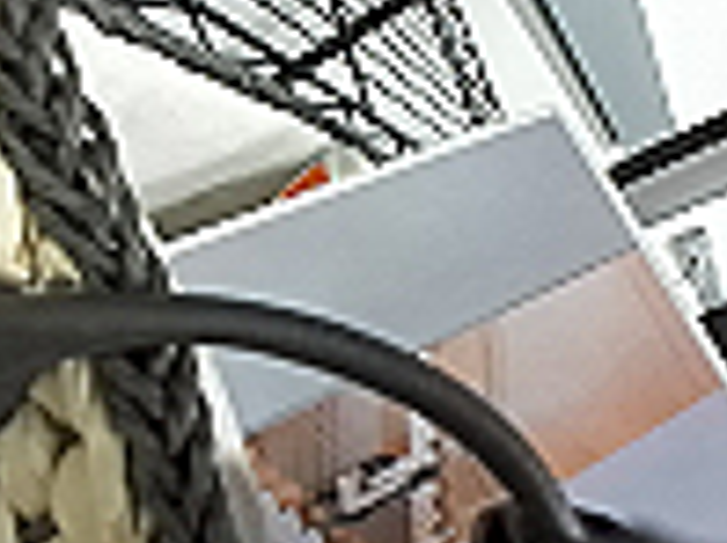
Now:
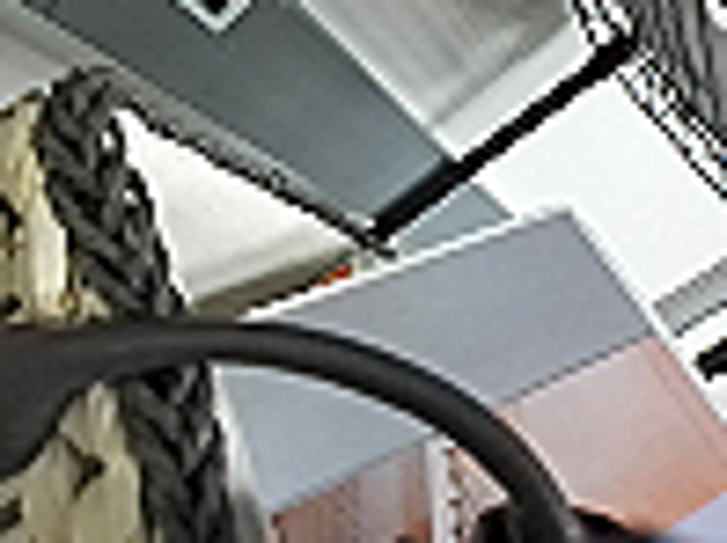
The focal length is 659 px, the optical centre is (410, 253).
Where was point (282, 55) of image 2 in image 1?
out of view
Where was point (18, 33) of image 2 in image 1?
out of view
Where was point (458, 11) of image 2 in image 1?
out of view
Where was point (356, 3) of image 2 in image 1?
out of view
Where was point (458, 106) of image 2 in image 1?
out of view
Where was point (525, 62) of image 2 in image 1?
out of view
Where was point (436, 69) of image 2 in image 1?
out of view
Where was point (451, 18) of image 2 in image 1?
out of view
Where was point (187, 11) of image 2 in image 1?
out of view
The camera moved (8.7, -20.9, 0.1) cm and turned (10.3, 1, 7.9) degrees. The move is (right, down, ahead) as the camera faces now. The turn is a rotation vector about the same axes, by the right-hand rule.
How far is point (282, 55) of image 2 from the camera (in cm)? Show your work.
Same point in image 1: out of view, so can't triangulate
Estimated depth ≈ 55.5 cm
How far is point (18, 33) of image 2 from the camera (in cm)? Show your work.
Same point in image 1: out of view, so can't triangulate
Estimated depth ≈ 49.1 cm
